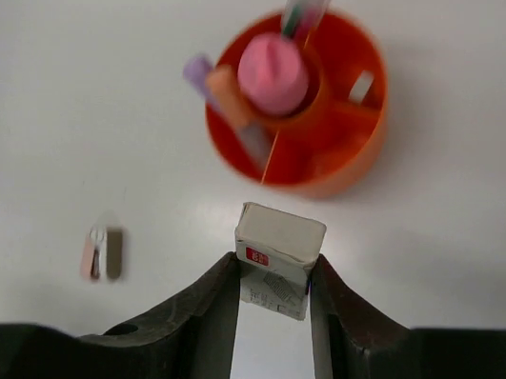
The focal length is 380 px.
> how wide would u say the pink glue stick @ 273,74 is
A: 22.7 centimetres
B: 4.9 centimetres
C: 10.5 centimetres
B
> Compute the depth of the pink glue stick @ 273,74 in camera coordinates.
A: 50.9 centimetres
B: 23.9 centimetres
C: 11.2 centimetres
B
